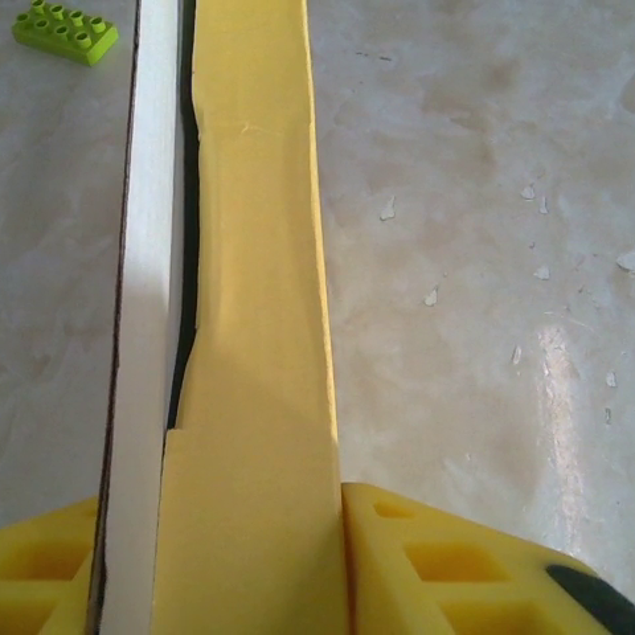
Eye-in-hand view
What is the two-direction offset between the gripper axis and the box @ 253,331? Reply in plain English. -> The sideways and vertical offset from the gripper's axis to the box @ 253,331 is 0.1 cm to the right and 3.0 cm up.
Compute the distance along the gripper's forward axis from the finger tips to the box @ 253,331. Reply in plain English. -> Counting only the direction the gripper points, the box @ 253,331 is ahead of the jaw tips by 1.3 cm.
